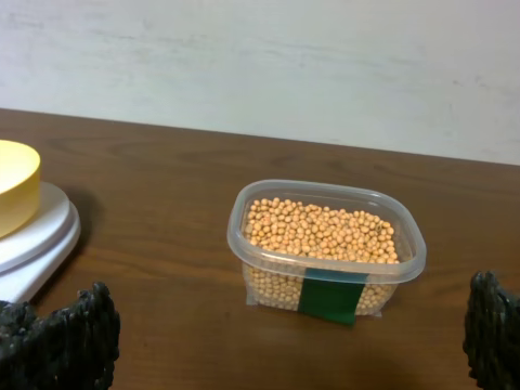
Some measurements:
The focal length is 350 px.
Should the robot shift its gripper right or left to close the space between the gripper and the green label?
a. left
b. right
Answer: b
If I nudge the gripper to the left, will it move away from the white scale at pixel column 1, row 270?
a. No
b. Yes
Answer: a
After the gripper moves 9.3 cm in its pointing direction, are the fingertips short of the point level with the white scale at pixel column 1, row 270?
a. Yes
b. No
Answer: a
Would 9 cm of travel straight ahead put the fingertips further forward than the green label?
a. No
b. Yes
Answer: a
